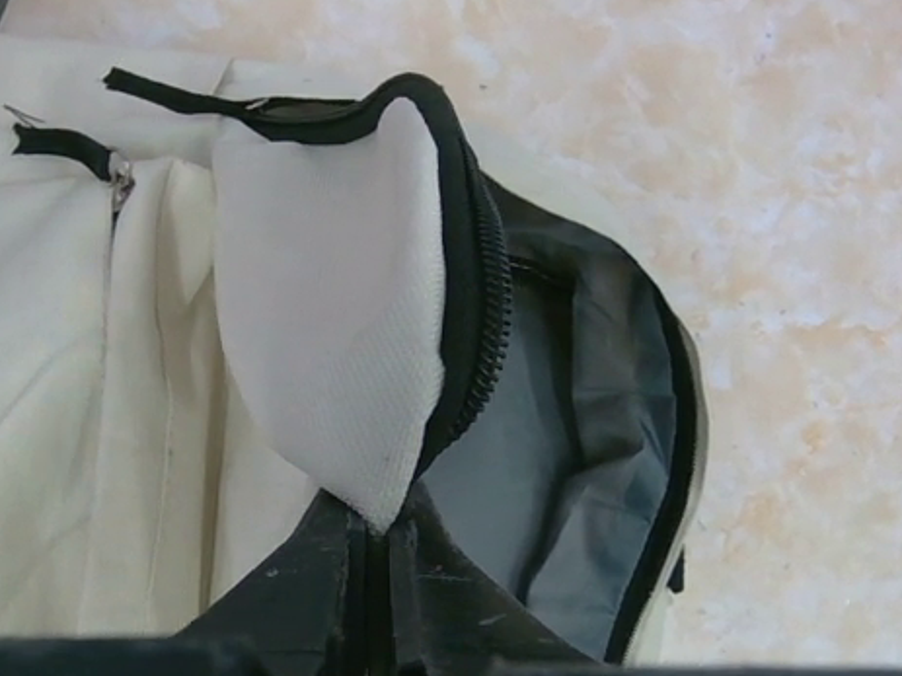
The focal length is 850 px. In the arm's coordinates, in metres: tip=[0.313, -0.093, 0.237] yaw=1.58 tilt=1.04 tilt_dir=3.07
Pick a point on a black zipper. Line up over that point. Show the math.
Black zipper: pixel (468, 376)
Going straight down, the gripper lands at: (308, 513)
Error right in the image: about 0.009 m
Error up in the image: about 0.017 m
Image right, in the arm's axes = (cos(yaw), sin(yaw)) = (cos(1.58), sin(1.58)) = (-0.009, 1.000)
Image up, in the arm's axes = (-sin(yaw), cos(yaw)) = (-1.000, -0.009)
Move = error right * image right + error up * image up = 0.009 * (-0.009, 1.000) + 0.017 * (-1.000, -0.009) = (-0.017, 0.009) m
Goal = tip + move = (0.313, -0.093) + (-0.017, 0.009) = (0.296, -0.084) m
Distance to move = sqrt((-0.017)^2 + 0.009^2) = 0.019 m
Lined up to begin with (within 0.02 m)? 0.019 < 0.02, so yes
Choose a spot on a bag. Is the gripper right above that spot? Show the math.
Bag: pixel (73, 310)
Going straight down, the gripper lands at: (308, 513)
Error right in the image: about -0.079 m
Error up in the image: about 0.061 m
Image right, in the arm's axes = (cos(yaw), sin(yaw)) = (cos(1.58), sin(1.58)) = (-0.009, 1.000)
Image up, in the arm's axes = (-sin(yaw), cos(yaw)) = (-1.000, -0.009)
Move = error right * image right + error up * image up = -0.079 * (-0.009, 1.000) + 0.061 * (-1.000, -0.009) = (-0.060, -0.080) m
Goal = tip + move = (0.313, -0.093) + (-0.060, -0.080) = (0.253, -0.173) m
Distance to move = sqrt((-0.060)^2 + (-0.080)^2) = 0.100 m
Lined up (within 0.02 m)? 0.100 >= 0.02, so no
